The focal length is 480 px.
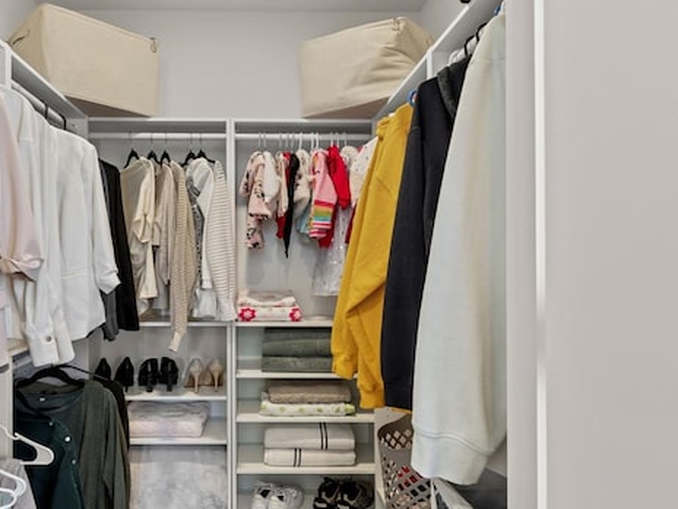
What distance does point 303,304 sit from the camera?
2688 millimetres

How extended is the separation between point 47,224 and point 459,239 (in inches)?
46.2

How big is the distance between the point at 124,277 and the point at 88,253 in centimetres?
47

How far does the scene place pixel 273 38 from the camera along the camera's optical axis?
8.61 feet

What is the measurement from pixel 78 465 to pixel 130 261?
84 centimetres

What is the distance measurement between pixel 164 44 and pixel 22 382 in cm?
182

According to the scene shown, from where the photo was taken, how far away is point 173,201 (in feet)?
7.16

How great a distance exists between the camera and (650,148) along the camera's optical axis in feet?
1.24

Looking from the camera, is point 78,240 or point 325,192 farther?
point 325,192

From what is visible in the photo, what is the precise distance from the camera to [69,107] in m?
2.09

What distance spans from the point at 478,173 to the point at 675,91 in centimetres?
50

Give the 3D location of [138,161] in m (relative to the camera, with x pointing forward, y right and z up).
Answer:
(2.24, -0.96, 0.44)

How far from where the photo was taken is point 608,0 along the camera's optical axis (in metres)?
0.42

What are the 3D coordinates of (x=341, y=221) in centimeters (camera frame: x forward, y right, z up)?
(225, 0, 15)

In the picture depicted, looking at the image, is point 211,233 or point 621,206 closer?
point 621,206

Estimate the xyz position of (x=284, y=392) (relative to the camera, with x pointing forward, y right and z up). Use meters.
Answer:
(2.33, -0.27, -0.68)

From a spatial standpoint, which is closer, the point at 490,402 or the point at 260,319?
the point at 490,402

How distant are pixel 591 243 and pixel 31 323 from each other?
128 cm

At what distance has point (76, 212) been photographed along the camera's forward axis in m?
1.52

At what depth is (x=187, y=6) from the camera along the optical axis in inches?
98.7

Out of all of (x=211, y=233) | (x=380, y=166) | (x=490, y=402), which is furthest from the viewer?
(x=211, y=233)

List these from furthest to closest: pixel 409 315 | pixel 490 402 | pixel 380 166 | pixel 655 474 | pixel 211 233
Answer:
pixel 211 233 → pixel 380 166 → pixel 409 315 → pixel 490 402 → pixel 655 474

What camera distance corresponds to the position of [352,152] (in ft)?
7.61
